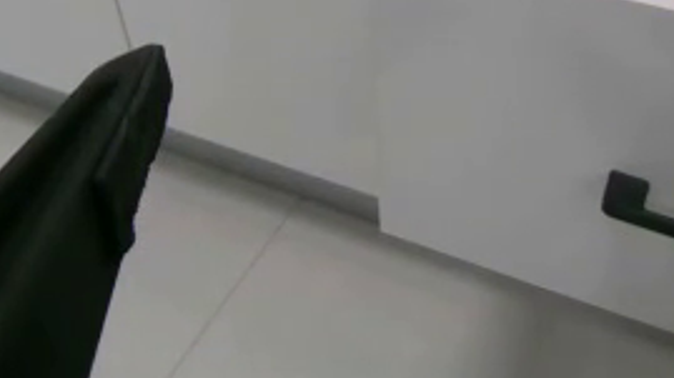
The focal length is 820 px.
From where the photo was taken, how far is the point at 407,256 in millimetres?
867

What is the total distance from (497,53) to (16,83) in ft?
2.742

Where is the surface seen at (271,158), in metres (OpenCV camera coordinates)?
(-0.063, -0.031, 0.847)

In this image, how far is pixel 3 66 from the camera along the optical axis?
0.968 m

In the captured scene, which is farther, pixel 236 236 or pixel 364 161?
pixel 236 236

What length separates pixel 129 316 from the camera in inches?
33.87

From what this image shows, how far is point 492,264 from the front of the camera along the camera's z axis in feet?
1.601

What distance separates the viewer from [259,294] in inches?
33.80

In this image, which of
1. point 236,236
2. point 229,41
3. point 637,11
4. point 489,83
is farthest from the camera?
point 236,236

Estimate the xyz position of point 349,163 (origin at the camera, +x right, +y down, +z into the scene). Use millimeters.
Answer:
(15, -24, 797)

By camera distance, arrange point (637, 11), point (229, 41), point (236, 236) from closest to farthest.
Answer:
1. point (637, 11)
2. point (229, 41)
3. point (236, 236)

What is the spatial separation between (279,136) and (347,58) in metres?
0.143

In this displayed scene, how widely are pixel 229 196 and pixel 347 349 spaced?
238 mm

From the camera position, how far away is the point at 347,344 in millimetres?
813

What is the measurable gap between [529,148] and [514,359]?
1.378ft

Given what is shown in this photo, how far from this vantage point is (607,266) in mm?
441

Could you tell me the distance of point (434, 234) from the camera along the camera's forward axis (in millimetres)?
494

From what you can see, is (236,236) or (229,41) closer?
(229,41)

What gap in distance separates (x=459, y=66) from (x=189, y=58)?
0.464m

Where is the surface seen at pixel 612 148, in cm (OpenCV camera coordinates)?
(13.4, -1.9, 38.3)

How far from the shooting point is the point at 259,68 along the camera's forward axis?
0.768 metres

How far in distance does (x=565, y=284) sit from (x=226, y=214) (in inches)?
20.71

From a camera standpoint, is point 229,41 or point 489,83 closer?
point 489,83
